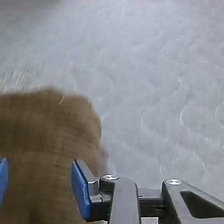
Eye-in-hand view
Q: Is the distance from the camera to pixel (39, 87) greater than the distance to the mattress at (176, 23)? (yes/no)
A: no
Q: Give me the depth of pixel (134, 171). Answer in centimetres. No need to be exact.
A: 31
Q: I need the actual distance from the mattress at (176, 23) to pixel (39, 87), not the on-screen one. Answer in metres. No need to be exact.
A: 0.31
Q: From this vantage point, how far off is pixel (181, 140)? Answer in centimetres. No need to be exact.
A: 34
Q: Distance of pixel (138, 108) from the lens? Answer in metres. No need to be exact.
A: 0.38
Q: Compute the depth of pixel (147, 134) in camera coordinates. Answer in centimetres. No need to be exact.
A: 35
